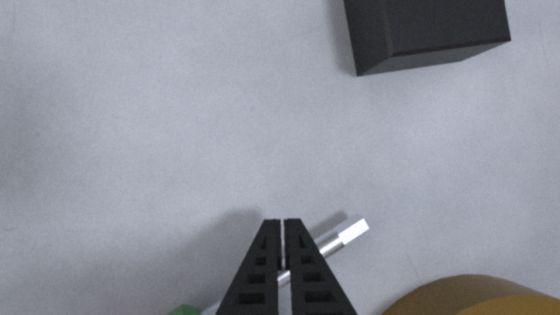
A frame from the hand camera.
est. distance point (430, 29) to the block at (422, 31): 3 millimetres
the block at (422, 31) z distance from camera: 115 millimetres
point (101, 257) distance from lens: 122 millimetres
point (50, 161) depth (from camera): 120 millimetres
